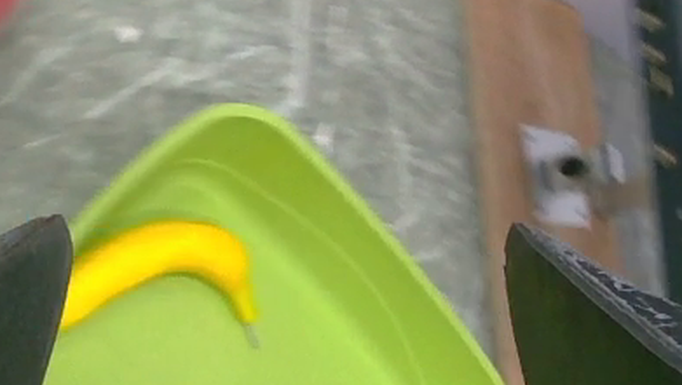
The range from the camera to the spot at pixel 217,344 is 499 millimeters.
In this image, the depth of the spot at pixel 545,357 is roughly 125 millimeters.
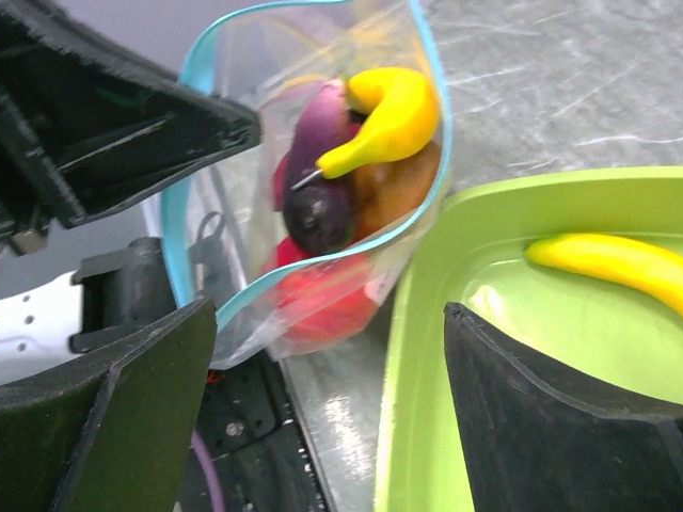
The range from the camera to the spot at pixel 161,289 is 308 millimeters.
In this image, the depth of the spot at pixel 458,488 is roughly 319 millimeters.
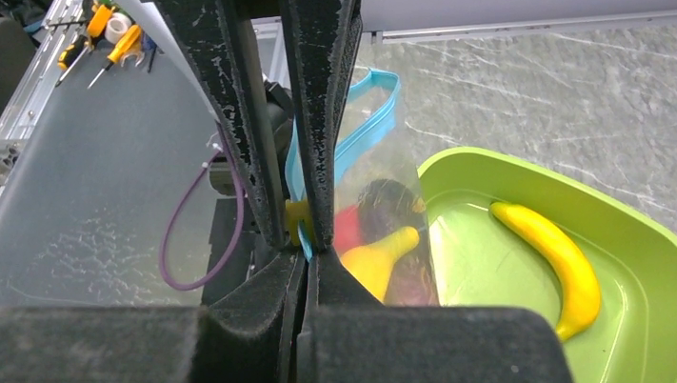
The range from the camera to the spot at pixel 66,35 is 798 millimeters.
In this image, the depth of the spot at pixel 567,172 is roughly 513 millimeters.
